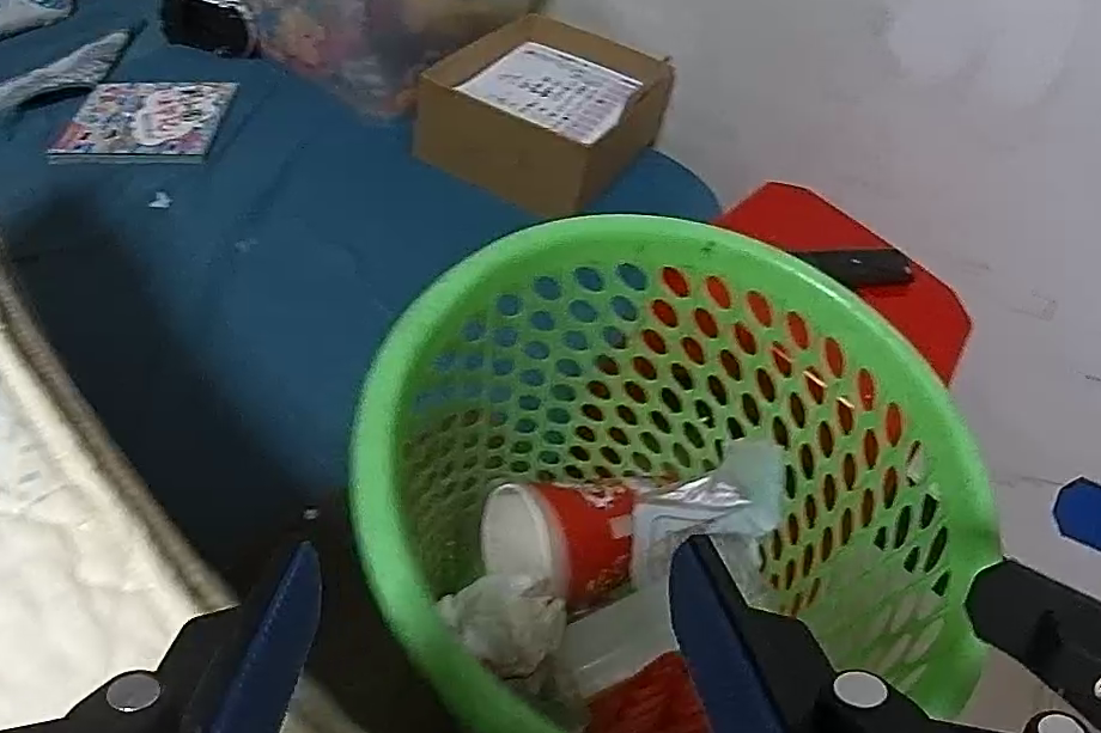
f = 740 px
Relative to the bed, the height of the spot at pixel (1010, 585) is 73 mm.
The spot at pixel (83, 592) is 0 mm above the bed.
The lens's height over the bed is 176 mm.
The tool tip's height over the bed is 55 mm.
